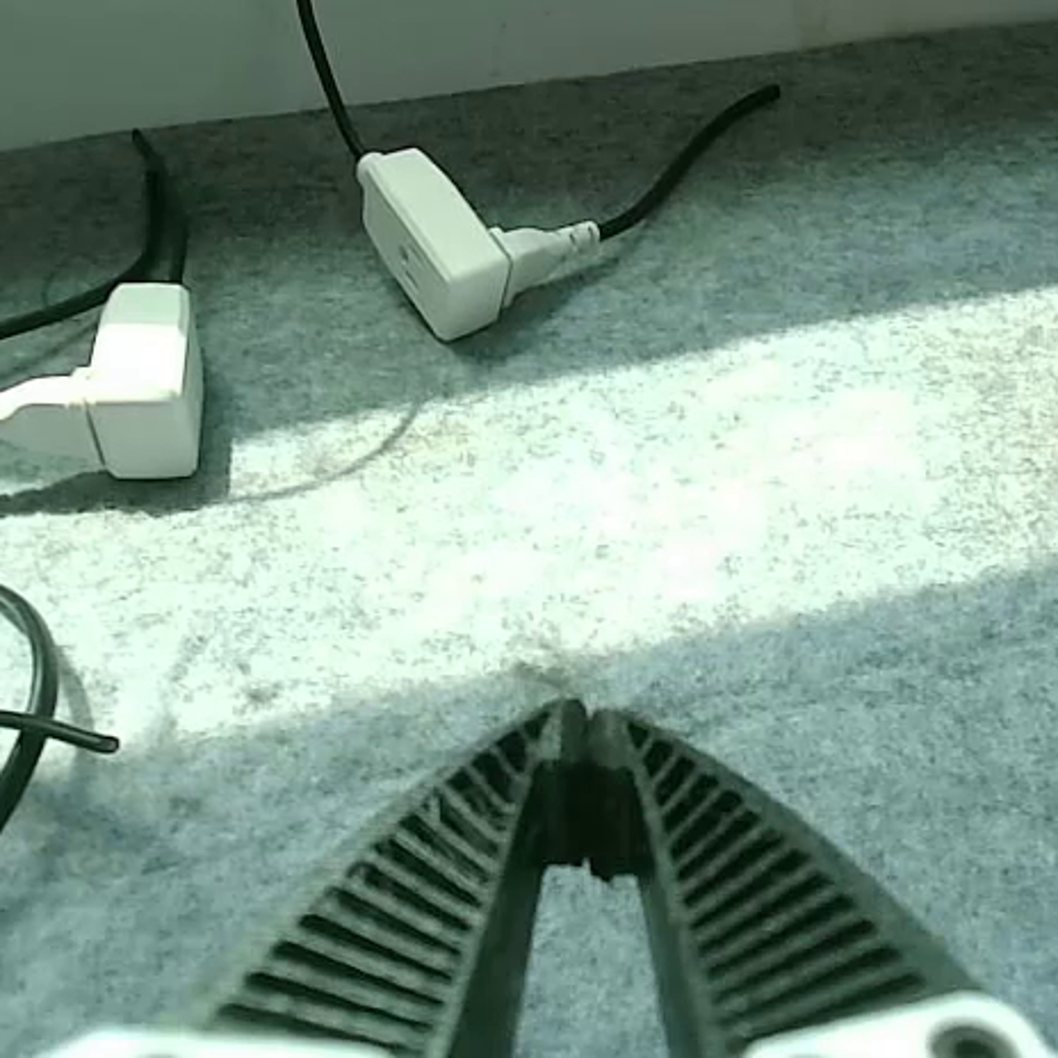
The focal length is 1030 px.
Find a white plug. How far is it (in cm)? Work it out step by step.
Position in the image: (461, 267)
Endpoints: (420, 150), (522, 288)
Size in pixels = √((522 - 420)² + (288 - 150)²) = 172 px
True size ≈ 4.8 cm
Depth = focal length × true size / size in pixels = 1030 × 4.8 / 172 = 28.7 cm
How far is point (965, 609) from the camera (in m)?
0.236
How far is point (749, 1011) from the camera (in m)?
0.080
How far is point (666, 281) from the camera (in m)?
0.323
